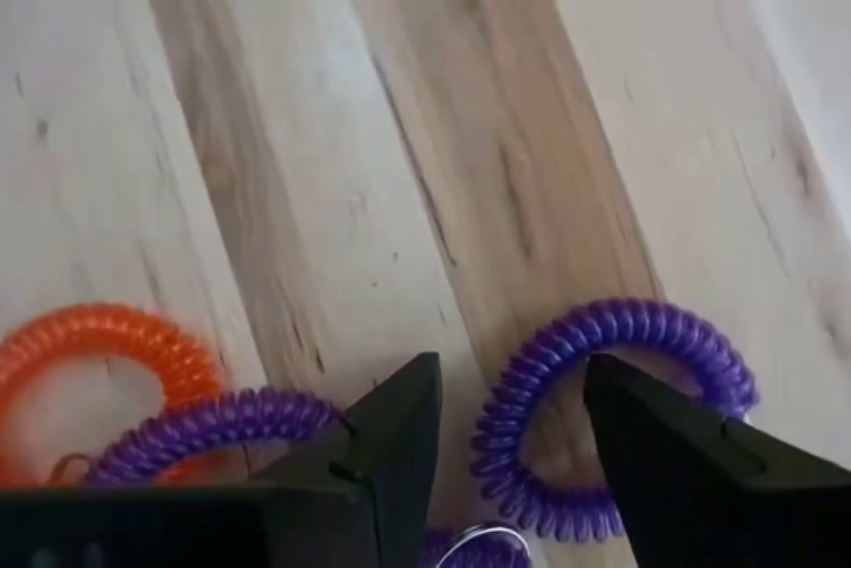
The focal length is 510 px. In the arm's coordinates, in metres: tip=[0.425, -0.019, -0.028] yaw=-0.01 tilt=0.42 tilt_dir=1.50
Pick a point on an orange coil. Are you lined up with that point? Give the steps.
Orange coil: pixel (78, 371)
Where the gripper would land: (519, 372)
Offset right in the image ≈ -0.090 m
Offset up in the image ≈ 0.001 m
Image right, in the arm's axes = (cos(yaw), sin(yaw)) = (cos(-0.01), sin(-0.01)) = (1.000, -0.010)
Image up, in the arm's axes = (-sin(yaw), cos(yaw)) = (0.010, 1.000)
Move = offset right × image right + offset up × image up = -0.090 × (1.000, -0.010) + 0.001 × (0.010, 1.000) = (-0.090, 0.002) m
New position = tip + move = (0.425, -0.019) + (-0.090, 0.002) = (0.335, -0.017) m
Distance to move = √((-0.090)² + 0.002²) = 0.090 m
Lined up (within 0.02 m)? 0.090 ≥ 0.02, so no
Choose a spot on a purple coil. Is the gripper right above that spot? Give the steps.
Purple coil: pixel (642, 324)
Where the gripper would land: (519, 372)
Offset right in the image ≈ 0.023 m
Offset up in the image ≈ 0.011 m
Image right, in the arm's axes = (cos(yaw), sin(yaw)) = (cos(-0.01), sin(-0.01)) = (1.000, -0.010)
Image up, in the arm's axes = (-sin(yaw), cos(yaw)) = (0.010, 1.000)
Move = offset right × image right + offset up × image up = 0.023 × (1.000, -0.010) + 0.011 × (0.010, 1.000) = (0.023, 0.011) m
New position = tip + move = (0.425, -0.019) + (0.023, 0.011) = (0.448, -0.008) m
Distance to move = √(0.023² + 0.011²) = 0.025 m
Lined up (within 0.02 m)? 0.025 ≥ 0.02, so no
